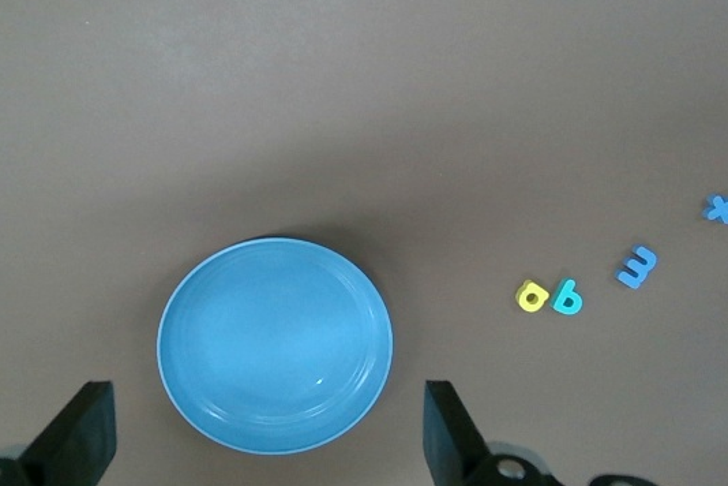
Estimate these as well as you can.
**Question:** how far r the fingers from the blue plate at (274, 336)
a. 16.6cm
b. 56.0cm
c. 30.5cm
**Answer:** c

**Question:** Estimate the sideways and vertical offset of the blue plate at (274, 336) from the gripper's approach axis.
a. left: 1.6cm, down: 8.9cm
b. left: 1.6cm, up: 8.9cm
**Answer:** a

